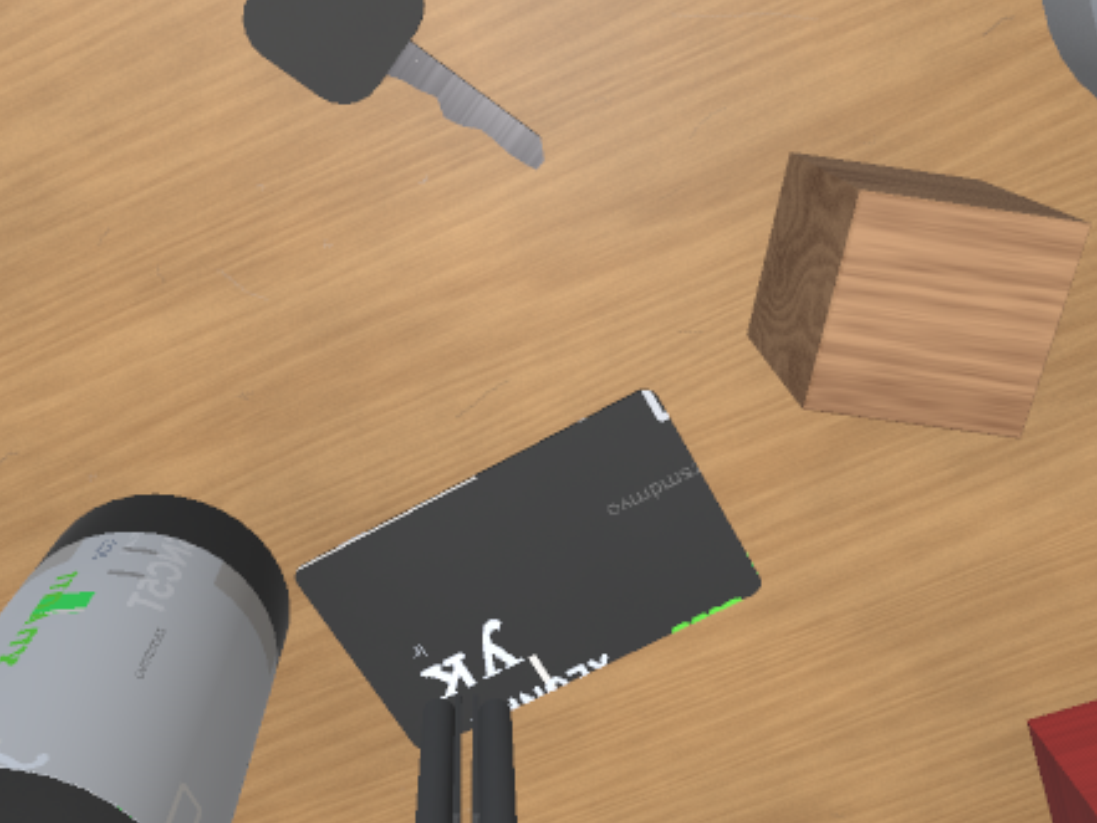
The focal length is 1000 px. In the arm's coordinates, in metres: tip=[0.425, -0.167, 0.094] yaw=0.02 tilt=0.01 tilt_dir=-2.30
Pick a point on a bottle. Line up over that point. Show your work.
Bottle: at (63, 772)
Where the gripper would land: (473, 389)
Error right in the picture ~ -0.056 m
Error up in the picture ~ -0.026 m
Picture right, in the arm's axes = (cos(yaw), sin(yaw)) = (cos(0.02), sin(0.02)) = (1.000, 0.020)
Picture up, in the arm's axes = (-sin(yaw), cos(yaw)) = (-0.020, 1.000)
Move = error right * picture right + error up * picture up = -0.056 * (1.000, 0.020) + (-0.026) * (-0.020, 1.000) = (-0.055, -0.027) m
New position = tip + move = (0.425, -0.167) + (-0.055, -0.027) = (0.370, -0.194) m
Length of the move = sqrt((-0.055)**2 + (-0.027)**2) = 0.061 m
Lined up to begin with (within 0.02 m)? 0.061 >= 0.02, so no
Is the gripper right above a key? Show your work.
Key: at (361, 31)
Where the gripper would land: (473, 389)
Error right in the picture ~ -0.021 m
Error up in the picture ~ 0.069 m
Picture right, in the arm's axes = (cos(yaw), sin(yaw)) = (cos(0.02), sin(0.02)) = (1.000, 0.020)
Picture up, in the arm's axes = (-sin(yaw), cos(yaw)) = (-0.020, 1.000)
Move = error right * picture right + error up * picture up = -0.021 * (1.000, 0.020) + 0.069 * (-0.020, 1.000) = (-0.022, 0.069) m
New position = tip + move = (0.425, -0.167) + (-0.022, 0.069) = (0.403, -0.098) m
Length of the move = sqrt((-0.022)**2 + 0.069**2) = 0.072 m
Lined up (within 0.02 m)? 0.072 >= 0.02, so no
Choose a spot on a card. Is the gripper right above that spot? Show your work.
Card: at (533, 568)
Where the gripper would land: (473, 389)
Error right in the picture ~ 0.013 m
Error up in the picture ~ -0.041 m
Picture right, in the arm's axes = (cos(yaw), sin(yaw)) = (cos(0.02), sin(0.02)) = (1.000, 0.020)
Picture up, in the arm's axes = (-sin(yaw), cos(yaw)) = (-0.020, 1.000)
Move = error right * picture right + error up * picture up = 0.013 * (1.000, 0.020) + (-0.041) * (-0.020, 1.000) = (0.014, -0.041) m
New position = tip + move = (0.425, -0.167) + (0.014, -0.041) = (0.439, -0.208) m
Length of the move = sqrt(0.014**2 + (-0.041)**2) = 0.043 m
Lined up (within 0.02 m)? 0.043 >= 0.02, so no
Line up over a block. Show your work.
Block: at (911, 294)
Where the gripper would land: (473, 389)
Error right in the picture ~ 0.069 m
Error up in the picture ~ 0.032 m
Picture right, in the arm's axes = (cos(yaw), sin(yaw)) = (cos(0.02), sin(0.02)) = (1.000, 0.020)
Picture up, in the arm's axes = (-sin(yaw), cos(yaw)) = (-0.020, 1.000)
Move = error right * picture right + error up * picture up = 0.069 * (1.000, 0.020) + 0.032 * (-0.020, 1.000) = (0.068, 0.033) m
New position = tip + move = (0.425, -0.167) + (0.068, 0.033) = (0.493, -0.134) m
Length of the move = sqrt(0.068**2 + 0.033**2) = 0.076 m
Lined up to begin with (within 0.02 m)? 0.076 >= 0.02, so no
